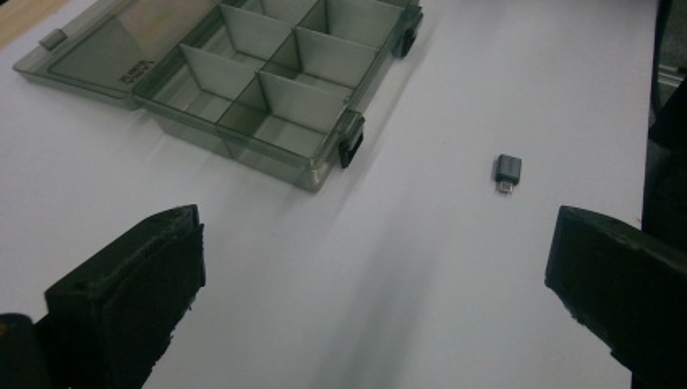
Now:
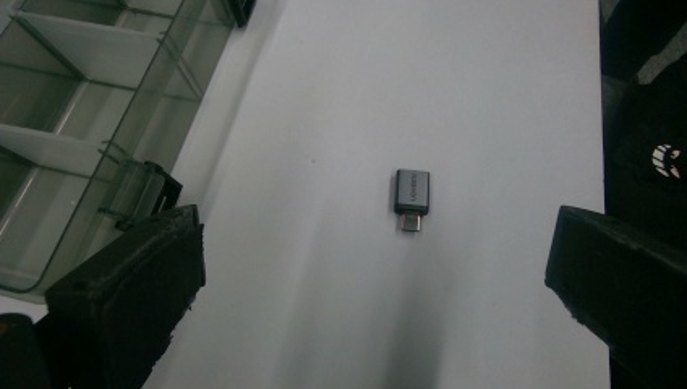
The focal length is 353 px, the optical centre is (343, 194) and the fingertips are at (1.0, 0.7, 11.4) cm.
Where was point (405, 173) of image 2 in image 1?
[505, 157]
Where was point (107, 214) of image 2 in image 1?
[339, 135]
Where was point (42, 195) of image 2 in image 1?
[272, 131]
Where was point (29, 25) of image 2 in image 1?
[298, 34]
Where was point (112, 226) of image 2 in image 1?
[337, 144]
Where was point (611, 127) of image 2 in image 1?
[655, 170]
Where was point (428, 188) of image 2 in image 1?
[520, 168]
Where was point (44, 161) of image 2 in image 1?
[282, 110]
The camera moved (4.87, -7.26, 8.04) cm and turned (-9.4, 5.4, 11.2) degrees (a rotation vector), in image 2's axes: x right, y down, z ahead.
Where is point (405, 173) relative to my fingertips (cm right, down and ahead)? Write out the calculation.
In image 1: (505, 157)
Lens distortion: small
Corrected for the turn = (505, 157) rotated by (9.4, -5.4, -11.2) degrees = (456, 72)
Parallax in y = 72 - 173 = -101 px
Pixels from centre = 72 - 194 = -122 px
Depth = (focal length * move down - pixels from centre * move ahead) / parallax = (353 * (-7.26) - (-122) * 8.04) / (-101) = (-2562.78 - (-980.88)) / (-101) = -1581.9 / (-101) = 15.7 cm
Right of the camera = (x - centre x) * depth / focal length = (405 - 343) * 15.7 / 353 = 2.8 cm
Down from the camera = (y - centre y) * depth / focal length = (173 - 194) * 15.7 / 353 = -0.9 cm
From the fingertips = (right, down, depth) - fingertips = (2.8, -0.9, 15.7) - (1.0, 0.7, 11.4) = (1.8, -1.6, 4.3) cm
If I closed now, would that point be between the fingertips? no
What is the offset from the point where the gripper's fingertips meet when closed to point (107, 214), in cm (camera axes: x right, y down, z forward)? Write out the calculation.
In image 1: (339, 135)
Lens distortion: small
Corrected for the turn = (339, 135) rotated by (9.4, -5.4, -11.2) degrees = (287, 78)
Parallax in x = 287 - 107 = 180 px
Pixels from centre = 287 - 343 = -56 px
Depth = (focal length * move right - pixels from centre * move ahead) / parallax = (353 * 4.87 - (-56) * 8.04) / 180 = (1719.11 - (-450.24)) / 180 = 2169.35 / 180 = 12.1 cm
Right of the camera = (x - centre x) * depth / focal length = (107 - 343) * 12.1 / 353 = -8.1 cm
Down from the camera = (y - centre y) * depth / focal length = (214 - 194) * 12.1 / 353 = 0.7 cm
From the fingertips = (right, down, depth) - fingertips = (-8.1, 0.7, 12.1) - (1.0, 0.7, 11.4) = (-9.1, 0.0, 0.7) cm
If I closed now, would that point be between the fingertips? no
